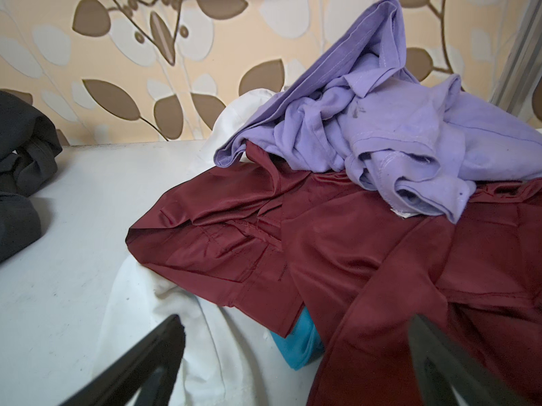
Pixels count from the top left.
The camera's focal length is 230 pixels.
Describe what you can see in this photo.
Several pieces of cloth or clothing lie in a loose heap on a pale surface, with more dark fabric off to the left. Behind them is a beige backdrop with a leaf pattern. Two dark, blurry gripper fingers reach in from the bottom edge.

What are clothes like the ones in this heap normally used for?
They are worn to cover the body and keep it comfortable.

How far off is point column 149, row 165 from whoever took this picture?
The camera is 43.7 centimetres from point column 149, row 165.

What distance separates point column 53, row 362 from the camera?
The depth is 20.6 centimetres.

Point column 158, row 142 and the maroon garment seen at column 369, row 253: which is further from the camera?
I'd go with point column 158, row 142.

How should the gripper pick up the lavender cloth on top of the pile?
Pinch a raised fold and lift slowly.

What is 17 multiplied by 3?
51

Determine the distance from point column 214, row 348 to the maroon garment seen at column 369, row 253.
Around 13.9 centimetres.

